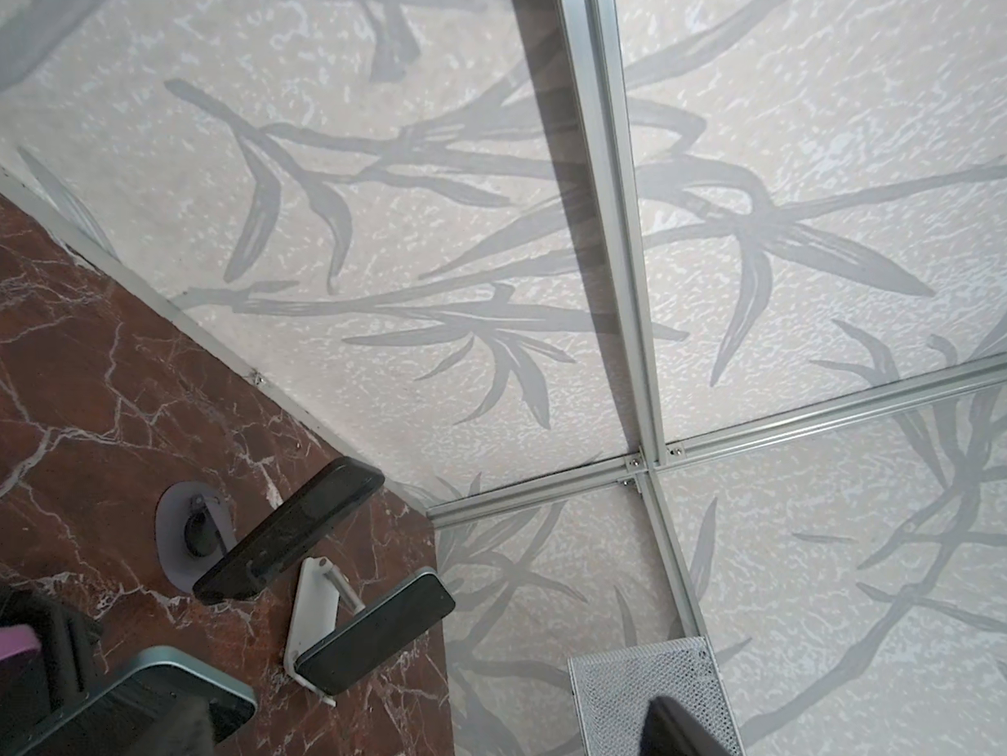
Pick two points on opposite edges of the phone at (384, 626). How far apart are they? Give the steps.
Real size ≈ 14.5 cm
Edge pixels: (310, 682), (442, 584)
Size in pixels = √((442 - 310)² + (682 - 584)²) = 164 px
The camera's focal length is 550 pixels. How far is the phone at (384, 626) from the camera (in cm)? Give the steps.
Distance from the camera = focal length × real size / size in pixels = 550 × 14.5 / 164 = 48.6 cm
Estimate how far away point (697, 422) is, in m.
0.834
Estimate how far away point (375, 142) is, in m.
0.415
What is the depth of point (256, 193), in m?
0.438
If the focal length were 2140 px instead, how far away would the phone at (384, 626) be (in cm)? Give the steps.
Distance from the camera = focal length × real size / size in pixels = 2140 × 14.5 / 164 = 189.2 cm
